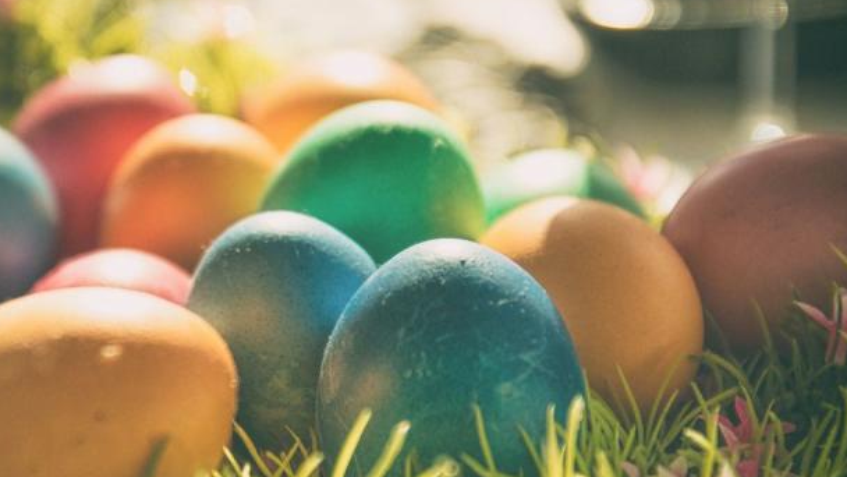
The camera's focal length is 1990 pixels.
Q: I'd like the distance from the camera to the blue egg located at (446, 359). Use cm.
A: 32.8cm from the camera.
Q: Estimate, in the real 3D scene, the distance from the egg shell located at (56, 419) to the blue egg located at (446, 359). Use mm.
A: Roughly 65mm in a straight line.
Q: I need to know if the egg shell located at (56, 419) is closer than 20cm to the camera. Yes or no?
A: no
